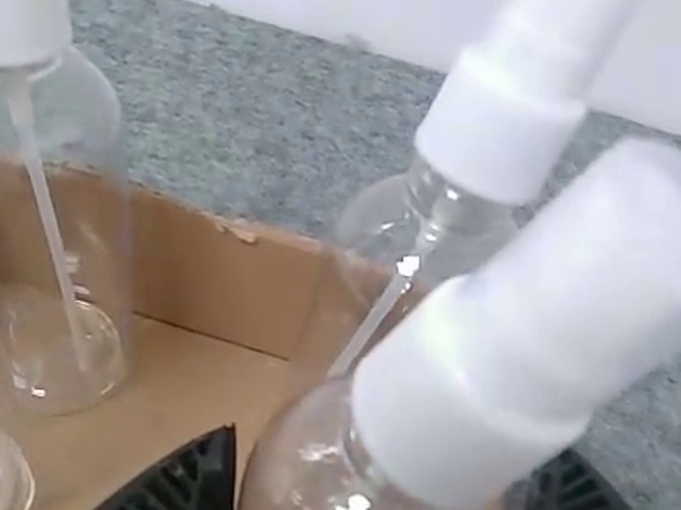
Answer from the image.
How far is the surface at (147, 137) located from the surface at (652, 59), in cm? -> Around 22.6 centimeters
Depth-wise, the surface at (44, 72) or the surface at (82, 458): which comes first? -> The surface at (44, 72)
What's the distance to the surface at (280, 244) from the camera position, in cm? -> Around 20.6 centimeters
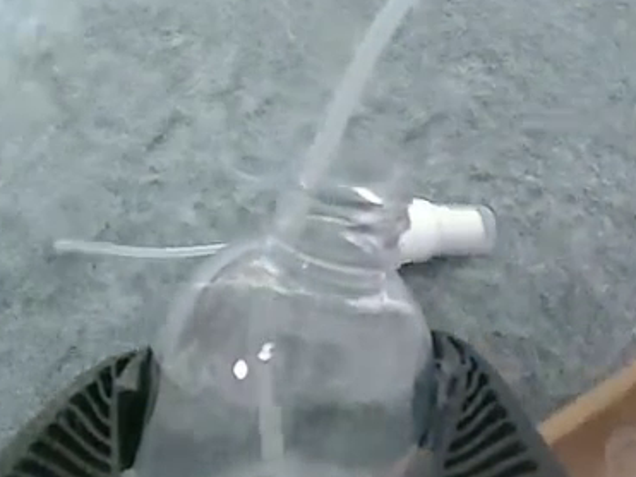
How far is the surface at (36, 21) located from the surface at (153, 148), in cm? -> Around 6.8 centimeters
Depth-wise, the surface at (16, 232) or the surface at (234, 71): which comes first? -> The surface at (16, 232)
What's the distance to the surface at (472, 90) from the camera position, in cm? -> Around 32.0 centimeters
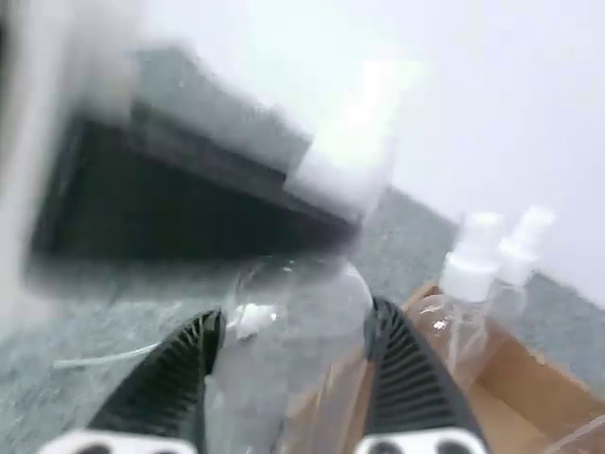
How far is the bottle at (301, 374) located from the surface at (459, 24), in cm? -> Around 39.8 centimeters
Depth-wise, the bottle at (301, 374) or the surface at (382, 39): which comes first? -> The bottle at (301, 374)
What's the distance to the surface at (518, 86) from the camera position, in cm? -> Around 39.7 centimeters
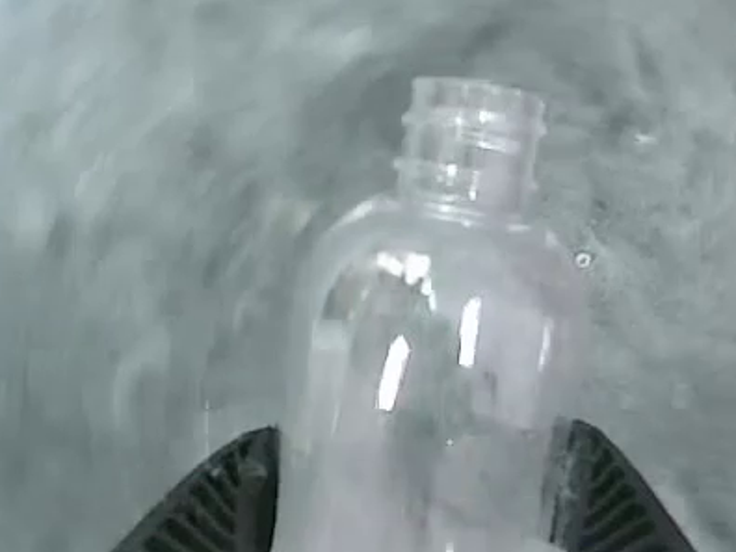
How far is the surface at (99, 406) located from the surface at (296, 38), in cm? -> Around 8.3 centimeters
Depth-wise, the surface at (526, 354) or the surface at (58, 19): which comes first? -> The surface at (526, 354)
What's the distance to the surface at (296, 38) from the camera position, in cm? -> Around 16.2 centimeters
